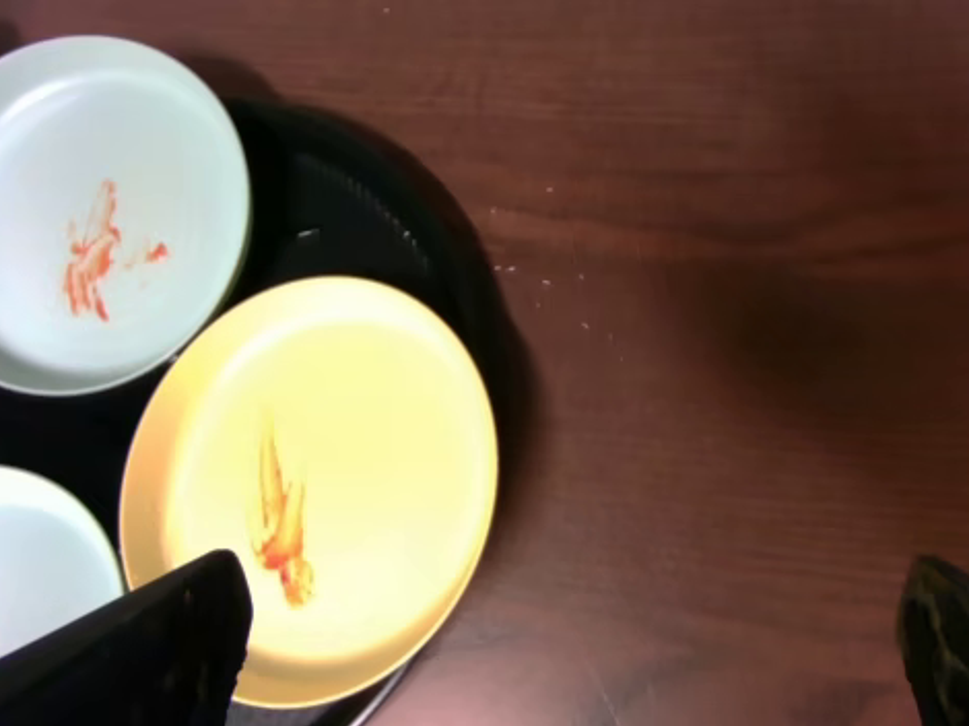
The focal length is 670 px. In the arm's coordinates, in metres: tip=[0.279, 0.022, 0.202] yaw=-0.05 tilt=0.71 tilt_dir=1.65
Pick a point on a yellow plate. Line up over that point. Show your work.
Yellow plate: pixel (312, 463)
Going straight down, the gripper lands at: (618, 574)
Error right in the image ≈ -0.140 m
Error up in the image ≈ 0.049 m
Image right, in the arm's axes = (cos(yaw), sin(yaw)) = (cos(-0.05), sin(-0.05)) = (0.999, -0.050)
Image up, in the arm's axes = (-sin(yaw), cos(yaw)) = (0.050, 0.999)
Move = error right × image right + error up × image up = -0.140 × (0.999, -0.050) + 0.049 × (0.050, 0.999) = (-0.137, 0.056) m
Target = tip + move = (0.279, 0.022) + (-0.137, 0.056) = (0.142, 0.078) m
Length of the move = √((-0.137)² + 0.056²) = 0.148 m
Lined up to begin with (within 0.02 m)? 0.148 ≥ 0.02, so no
